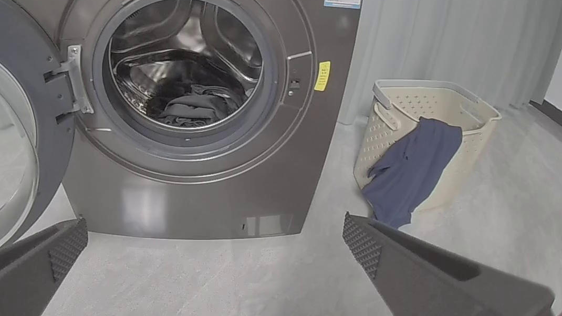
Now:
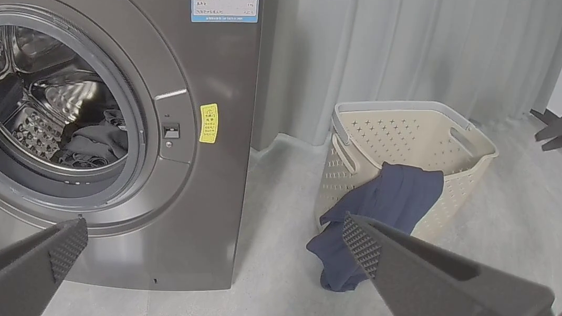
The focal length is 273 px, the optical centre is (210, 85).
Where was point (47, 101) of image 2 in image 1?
[130, 79]
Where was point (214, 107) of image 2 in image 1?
[328, 64]
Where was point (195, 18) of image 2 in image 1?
[326, 3]
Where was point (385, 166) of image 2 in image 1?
[422, 119]
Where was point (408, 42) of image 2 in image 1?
[424, 35]
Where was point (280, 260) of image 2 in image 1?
[334, 211]
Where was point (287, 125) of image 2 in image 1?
hidden
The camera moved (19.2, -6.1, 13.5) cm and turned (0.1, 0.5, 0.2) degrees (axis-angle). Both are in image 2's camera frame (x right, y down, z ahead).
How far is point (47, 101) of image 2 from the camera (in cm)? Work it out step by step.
In image 1: (130, 79)
Lens distortion: too large to triangulate
Estimated depth ≈ 66.9 cm
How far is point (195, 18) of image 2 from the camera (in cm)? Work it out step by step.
In image 1: (326, 3)
Lens distortion: too large to triangulate
Estimated depth ≈ 26.9 cm
